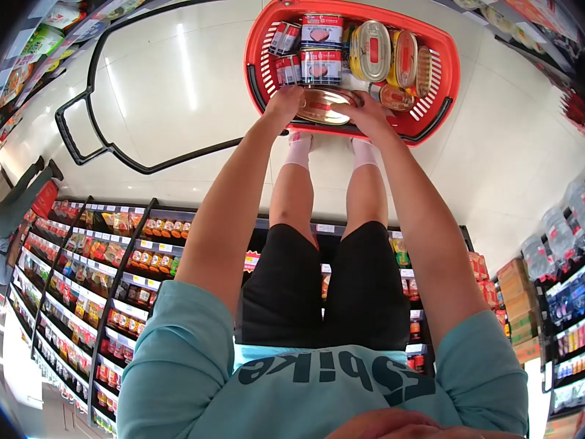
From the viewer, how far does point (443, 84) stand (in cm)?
37.3

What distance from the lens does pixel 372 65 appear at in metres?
0.36

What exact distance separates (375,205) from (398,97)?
30.7 cm

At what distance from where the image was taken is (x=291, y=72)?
1.482 feet

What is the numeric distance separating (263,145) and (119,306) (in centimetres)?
124.8

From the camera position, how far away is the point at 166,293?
0.21 m

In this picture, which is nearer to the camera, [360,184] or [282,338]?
[282,338]

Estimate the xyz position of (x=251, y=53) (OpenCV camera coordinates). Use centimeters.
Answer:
(-9.2, -35.3, 37.6)

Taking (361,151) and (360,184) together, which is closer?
(360,184)

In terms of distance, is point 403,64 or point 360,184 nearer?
point 403,64

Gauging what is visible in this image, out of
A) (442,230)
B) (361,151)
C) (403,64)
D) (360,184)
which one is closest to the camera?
(442,230)

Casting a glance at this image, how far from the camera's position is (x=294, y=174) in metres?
0.67

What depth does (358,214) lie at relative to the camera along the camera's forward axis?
58.1 centimetres

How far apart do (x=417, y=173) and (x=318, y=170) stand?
2.414 ft

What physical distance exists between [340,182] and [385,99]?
56.8 cm

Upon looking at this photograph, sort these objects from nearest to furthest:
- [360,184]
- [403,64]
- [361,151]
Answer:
[403,64]
[360,184]
[361,151]

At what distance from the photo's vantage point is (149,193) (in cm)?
129.4

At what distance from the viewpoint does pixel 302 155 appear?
2.422 feet

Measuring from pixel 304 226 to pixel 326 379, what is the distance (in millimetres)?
437

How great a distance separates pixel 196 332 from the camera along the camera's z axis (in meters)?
0.18

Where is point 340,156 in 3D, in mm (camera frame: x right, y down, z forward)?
(212, -280, 952)

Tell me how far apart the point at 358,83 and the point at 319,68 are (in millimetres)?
104

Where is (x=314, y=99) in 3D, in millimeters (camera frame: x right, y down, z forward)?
(44, -260, 436)
